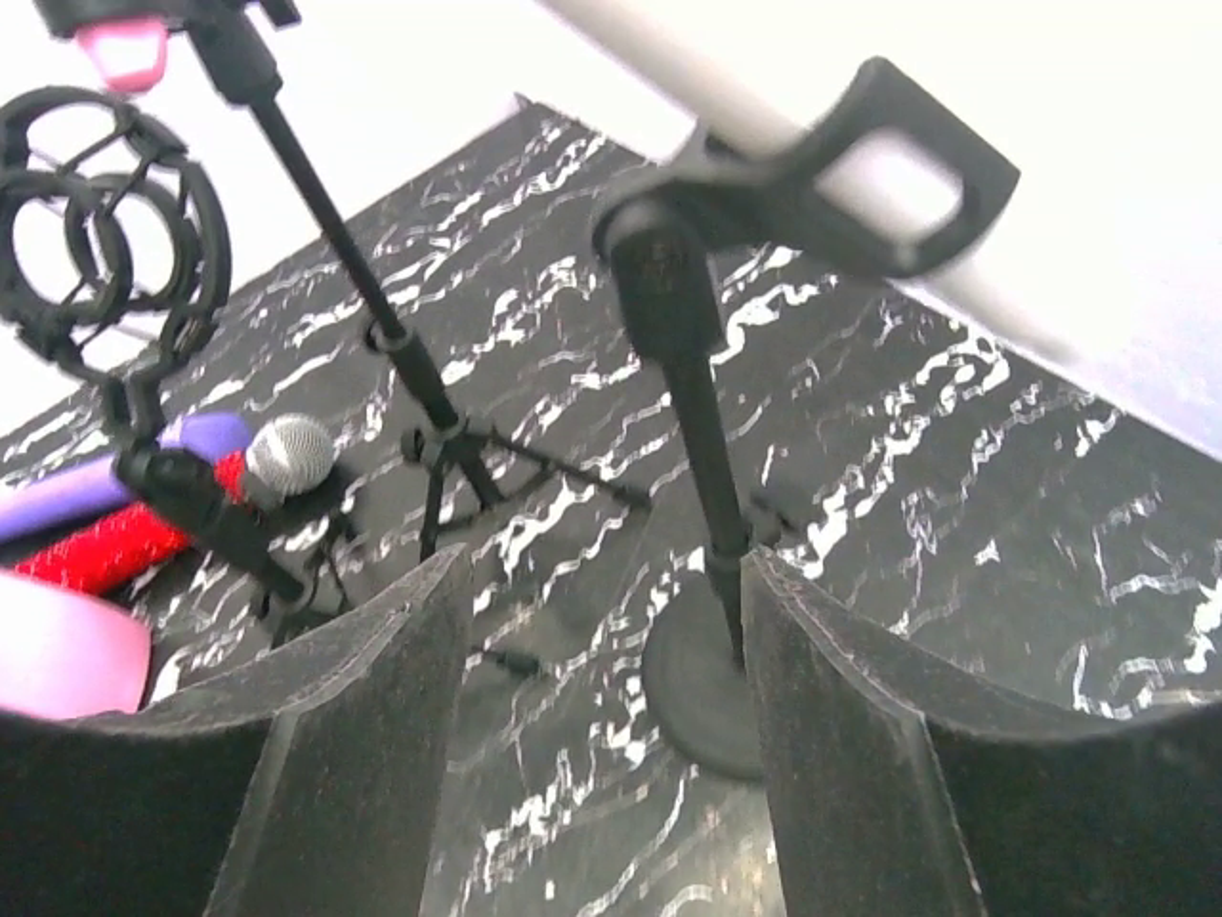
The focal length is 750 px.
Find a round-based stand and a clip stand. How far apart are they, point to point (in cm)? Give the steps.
Round-based stand: at (697, 692), depth: about 37.3 cm
Clip stand: at (711, 201), depth: about 13.5 cm
Offset in the image plane: about 16.3 cm
Depth offset = 37.3 - 13.5 = 23.8 cm
Straight-line distance = sqrt(offset in the image plane^2 + depth offset^2) = sqrt(16.3^2 + 23.8^2) = 28.8 cm
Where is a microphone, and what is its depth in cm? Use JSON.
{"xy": [83, 491], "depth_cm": 50.8}
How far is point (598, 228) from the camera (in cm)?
14.3
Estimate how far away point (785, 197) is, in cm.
12.9
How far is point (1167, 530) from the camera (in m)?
0.39
